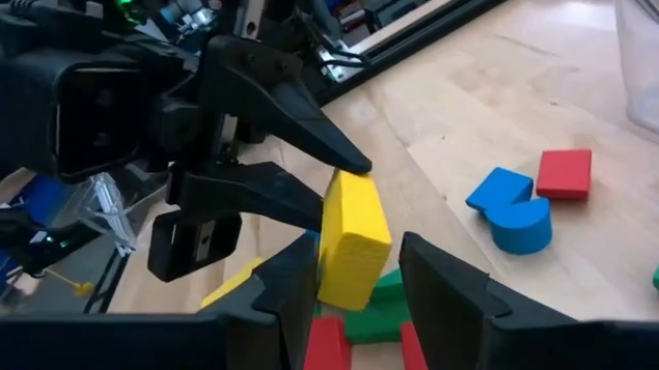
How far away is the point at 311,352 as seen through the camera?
0.740 ft

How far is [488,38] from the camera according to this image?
45.0 cm

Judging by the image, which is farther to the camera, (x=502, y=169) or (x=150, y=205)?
(x=150, y=205)

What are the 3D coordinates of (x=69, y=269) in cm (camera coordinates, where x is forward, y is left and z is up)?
(272.9, 211.8, -69.1)

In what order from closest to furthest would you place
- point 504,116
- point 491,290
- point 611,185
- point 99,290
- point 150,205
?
point 491,290 < point 611,185 < point 504,116 < point 150,205 < point 99,290

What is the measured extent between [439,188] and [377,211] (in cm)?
20.8

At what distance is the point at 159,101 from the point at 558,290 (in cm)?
24.2

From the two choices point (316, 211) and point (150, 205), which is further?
point (150, 205)

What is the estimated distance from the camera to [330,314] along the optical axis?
0.26 m

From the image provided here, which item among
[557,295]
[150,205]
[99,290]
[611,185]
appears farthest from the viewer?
[99,290]

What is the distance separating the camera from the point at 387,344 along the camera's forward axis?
225 mm

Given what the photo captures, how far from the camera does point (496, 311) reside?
0.06m

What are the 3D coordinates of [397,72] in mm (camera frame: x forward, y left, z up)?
(512, -104, 172)

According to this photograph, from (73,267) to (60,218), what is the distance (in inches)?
105.20

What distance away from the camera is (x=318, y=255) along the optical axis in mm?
102

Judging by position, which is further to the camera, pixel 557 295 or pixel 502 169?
pixel 502 169

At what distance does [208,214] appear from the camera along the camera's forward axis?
0.540ft

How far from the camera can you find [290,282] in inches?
2.77

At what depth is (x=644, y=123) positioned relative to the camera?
0.807 ft

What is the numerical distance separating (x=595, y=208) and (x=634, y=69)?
0.339 feet

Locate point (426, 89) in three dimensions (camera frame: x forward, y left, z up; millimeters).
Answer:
(434, -124, 123)

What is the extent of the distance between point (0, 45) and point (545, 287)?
11.11 inches

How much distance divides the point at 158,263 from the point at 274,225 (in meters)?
0.21
